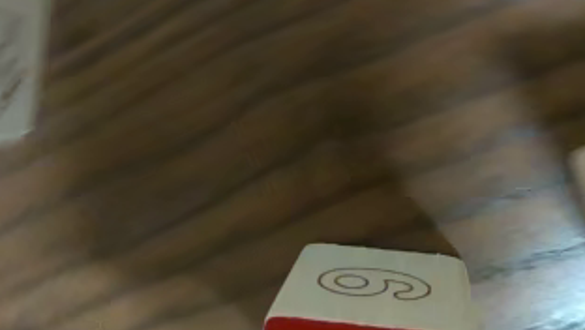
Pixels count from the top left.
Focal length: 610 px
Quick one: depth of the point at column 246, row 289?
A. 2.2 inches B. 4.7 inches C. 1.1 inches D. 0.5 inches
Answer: B. 4.7 inches
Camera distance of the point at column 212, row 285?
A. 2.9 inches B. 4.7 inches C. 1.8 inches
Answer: B. 4.7 inches
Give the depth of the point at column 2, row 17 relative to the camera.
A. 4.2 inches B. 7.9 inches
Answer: A. 4.2 inches
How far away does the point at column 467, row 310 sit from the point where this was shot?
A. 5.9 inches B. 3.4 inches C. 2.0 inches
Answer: B. 3.4 inches
